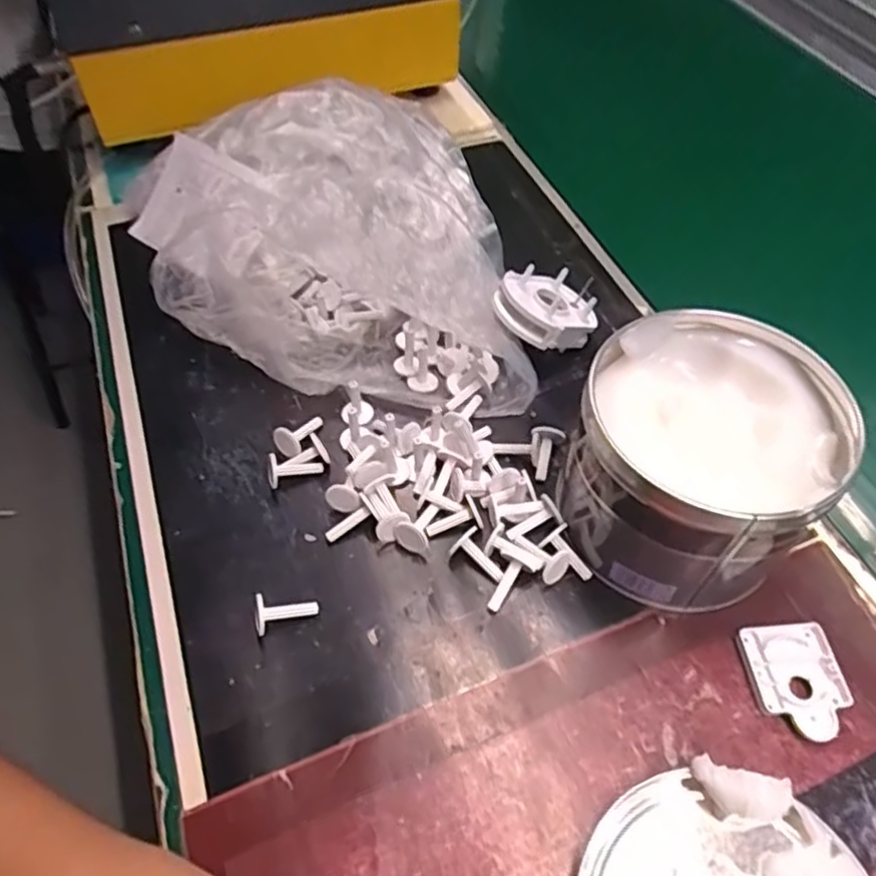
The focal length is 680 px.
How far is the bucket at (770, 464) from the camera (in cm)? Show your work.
Edge pixels: (565, 460), (861, 460)
Actual size ≈ 16.0 cm
Size in the image = 861 - 565 = 296 px
Depth = focal length · actual size / size in the image = 680 · 16.0 / 296 = 36.8 cm
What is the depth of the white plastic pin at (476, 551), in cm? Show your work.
Edge pixels: (450, 548), (502, 576)
Actual size ≈ 3.3 cm
Size in the image = √((502 - 450)² + (576 - 548)²) = 59 px
Depth = focal length · actual size / size in the image = 680 · 3.3 / 59 = 38.0 cm
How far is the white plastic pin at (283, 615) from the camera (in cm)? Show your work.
Edge pixels: (254, 614), (319, 614)
Actual size ≈ 3.4 cm
Size in the image = 319 - 254 = 65 px
Depth = focal length · actual size / size in the image = 680 · 3.4 / 65 = 35.6 cm
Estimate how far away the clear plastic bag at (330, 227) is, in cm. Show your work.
Edge pixels: (133, 237), (501, 237)
Actual size ≈ 25.9 cm
Size in the image = 501 - 133 = 368 px
Depth = focal length · actual size / size in the image = 680 · 25.9 / 368 = 47.9 cm
